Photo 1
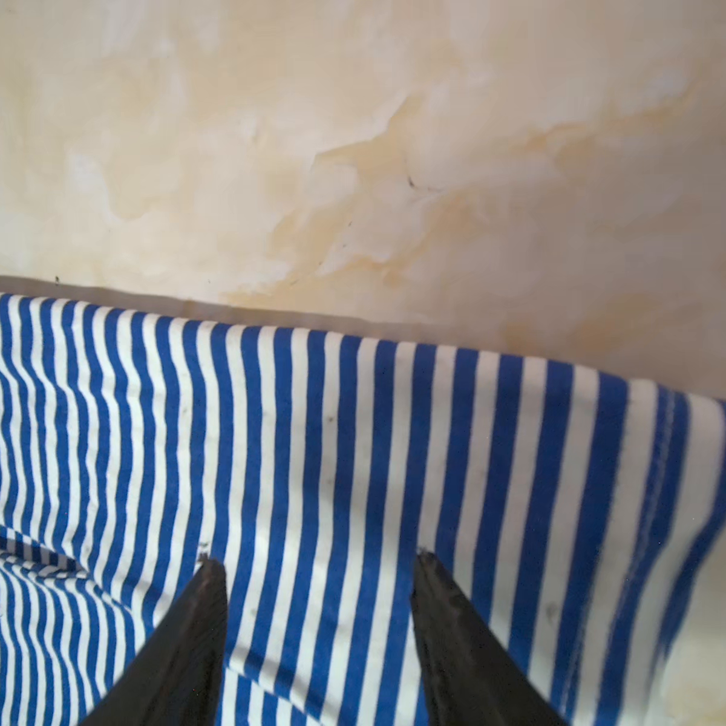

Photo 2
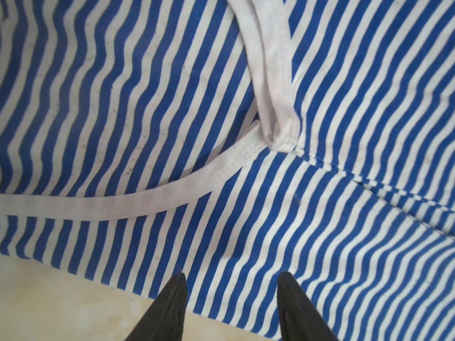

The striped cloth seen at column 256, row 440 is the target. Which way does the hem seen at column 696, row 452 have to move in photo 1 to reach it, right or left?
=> Left.
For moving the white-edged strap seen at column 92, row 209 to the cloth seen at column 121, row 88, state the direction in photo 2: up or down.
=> Up.
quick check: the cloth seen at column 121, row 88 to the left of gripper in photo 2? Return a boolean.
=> True
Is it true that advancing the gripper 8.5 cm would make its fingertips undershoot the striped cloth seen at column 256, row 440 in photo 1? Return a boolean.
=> False
